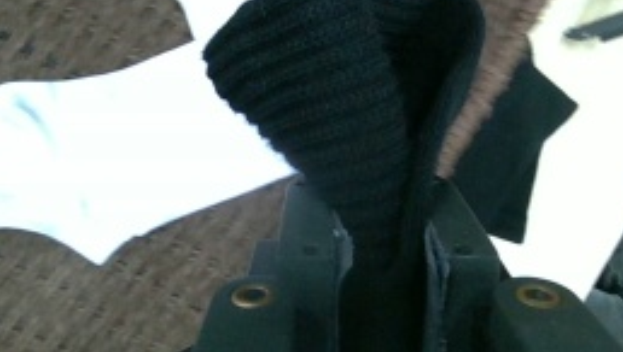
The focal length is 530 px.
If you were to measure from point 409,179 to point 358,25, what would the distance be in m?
0.029

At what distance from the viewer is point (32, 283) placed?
0.263 meters

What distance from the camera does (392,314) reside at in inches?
3.63

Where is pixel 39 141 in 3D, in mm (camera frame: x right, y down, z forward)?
(-136, -18, 262)

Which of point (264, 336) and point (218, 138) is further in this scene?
point (218, 138)

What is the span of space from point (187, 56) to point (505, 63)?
0.160 metres

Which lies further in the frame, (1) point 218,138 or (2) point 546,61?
(2) point 546,61

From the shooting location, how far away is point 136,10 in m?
0.271

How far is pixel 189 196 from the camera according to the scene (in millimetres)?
275

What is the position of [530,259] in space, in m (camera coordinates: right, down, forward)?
(0.137, 0.052, 0.326)

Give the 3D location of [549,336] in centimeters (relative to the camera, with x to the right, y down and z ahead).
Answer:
(2.9, 2.0, 6.3)

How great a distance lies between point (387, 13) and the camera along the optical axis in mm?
105

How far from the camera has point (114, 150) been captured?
268mm

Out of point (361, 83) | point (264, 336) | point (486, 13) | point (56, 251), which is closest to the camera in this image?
point (264, 336)

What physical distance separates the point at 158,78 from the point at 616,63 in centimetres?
28.3

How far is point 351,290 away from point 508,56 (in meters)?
0.135

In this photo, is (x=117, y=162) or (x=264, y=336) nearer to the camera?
(x=264, y=336)

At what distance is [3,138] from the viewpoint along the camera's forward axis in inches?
10.22

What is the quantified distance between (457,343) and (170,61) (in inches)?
9.10

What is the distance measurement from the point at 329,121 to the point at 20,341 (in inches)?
9.66

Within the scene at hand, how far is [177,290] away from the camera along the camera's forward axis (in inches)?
10.92

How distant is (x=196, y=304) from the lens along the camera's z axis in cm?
28.0

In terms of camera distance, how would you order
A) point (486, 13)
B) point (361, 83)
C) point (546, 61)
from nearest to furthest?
point (361, 83), point (486, 13), point (546, 61)
